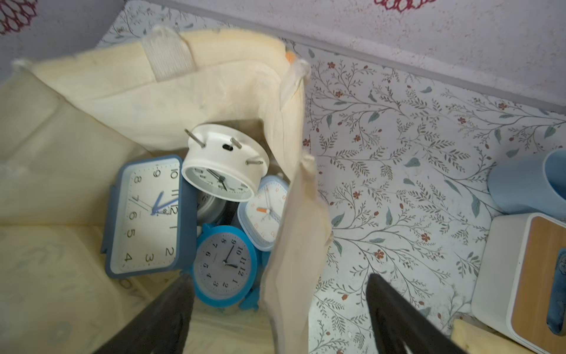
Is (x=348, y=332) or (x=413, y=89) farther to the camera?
(x=413, y=89)

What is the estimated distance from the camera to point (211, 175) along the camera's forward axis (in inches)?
10.92

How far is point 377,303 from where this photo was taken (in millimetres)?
86

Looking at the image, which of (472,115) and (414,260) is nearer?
(414,260)

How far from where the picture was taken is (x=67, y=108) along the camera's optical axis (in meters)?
0.186

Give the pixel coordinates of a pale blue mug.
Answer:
[526, 183]

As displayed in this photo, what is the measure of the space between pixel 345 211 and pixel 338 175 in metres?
0.069

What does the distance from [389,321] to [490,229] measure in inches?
17.29

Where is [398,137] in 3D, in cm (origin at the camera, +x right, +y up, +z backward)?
(24.8, 7.0, -41.5)

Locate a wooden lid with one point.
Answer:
[536,277]

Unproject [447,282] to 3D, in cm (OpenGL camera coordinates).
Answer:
(29.0, -17.6, -34.4)

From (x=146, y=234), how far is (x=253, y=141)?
0.181 m

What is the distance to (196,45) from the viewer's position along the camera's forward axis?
0.610 feet

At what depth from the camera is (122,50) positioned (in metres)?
0.169

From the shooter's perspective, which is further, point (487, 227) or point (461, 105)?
point (461, 105)

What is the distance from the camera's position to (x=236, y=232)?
0.313 metres

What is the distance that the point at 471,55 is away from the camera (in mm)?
424

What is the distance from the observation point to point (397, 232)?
0.368m

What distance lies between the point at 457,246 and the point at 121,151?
1.854ft
